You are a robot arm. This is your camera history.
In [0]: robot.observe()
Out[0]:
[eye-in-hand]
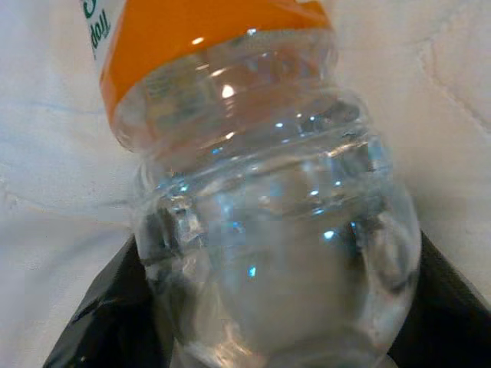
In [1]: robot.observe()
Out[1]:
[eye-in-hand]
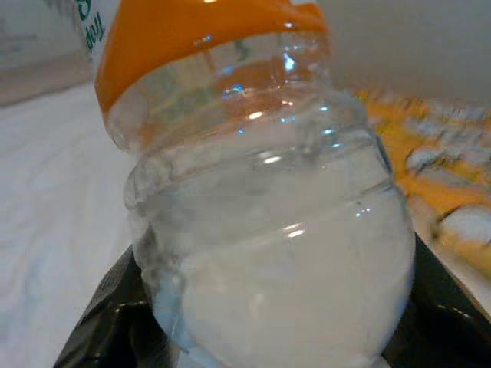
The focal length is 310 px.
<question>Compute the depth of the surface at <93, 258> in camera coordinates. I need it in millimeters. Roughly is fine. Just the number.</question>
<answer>287</answer>
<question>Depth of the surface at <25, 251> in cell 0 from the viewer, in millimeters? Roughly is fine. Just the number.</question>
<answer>103</answer>
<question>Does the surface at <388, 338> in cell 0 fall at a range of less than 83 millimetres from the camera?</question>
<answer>Yes</answer>
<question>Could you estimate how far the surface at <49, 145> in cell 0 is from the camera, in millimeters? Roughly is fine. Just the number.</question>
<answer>108</answer>
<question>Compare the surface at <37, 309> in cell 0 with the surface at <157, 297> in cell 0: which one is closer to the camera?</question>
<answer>surface at <157, 297> in cell 0</answer>
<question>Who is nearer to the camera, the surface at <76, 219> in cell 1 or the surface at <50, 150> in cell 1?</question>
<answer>surface at <76, 219> in cell 1</answer>
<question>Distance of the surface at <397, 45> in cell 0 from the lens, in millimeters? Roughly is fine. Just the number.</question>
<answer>87</answer>
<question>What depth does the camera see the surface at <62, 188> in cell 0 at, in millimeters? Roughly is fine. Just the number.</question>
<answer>104</answer>
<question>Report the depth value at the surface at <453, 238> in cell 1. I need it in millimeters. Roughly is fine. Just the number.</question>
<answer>346</answer>
